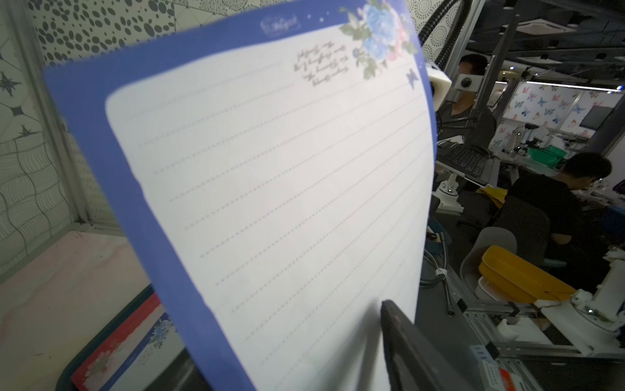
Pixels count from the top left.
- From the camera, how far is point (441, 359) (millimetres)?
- 64mm.
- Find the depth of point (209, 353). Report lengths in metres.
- 0.057m.
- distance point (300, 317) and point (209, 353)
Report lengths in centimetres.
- 2.8cm.
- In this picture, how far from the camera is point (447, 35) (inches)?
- 21.9in.
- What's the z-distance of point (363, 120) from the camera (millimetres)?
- 92mm.
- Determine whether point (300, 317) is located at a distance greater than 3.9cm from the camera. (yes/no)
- Yes.
